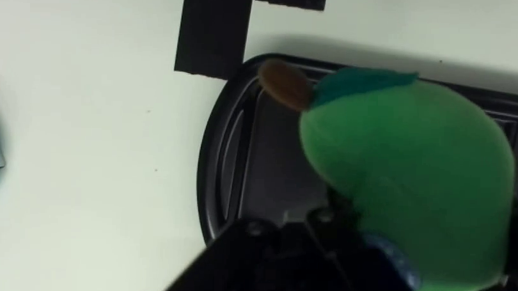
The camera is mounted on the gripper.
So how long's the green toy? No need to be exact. About 0.08 meters.
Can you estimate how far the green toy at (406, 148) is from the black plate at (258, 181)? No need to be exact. Around 0.22 meters.
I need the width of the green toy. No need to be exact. My estimate is 0.05 meters.
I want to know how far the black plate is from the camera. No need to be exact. Estimated at 0.34 meters.
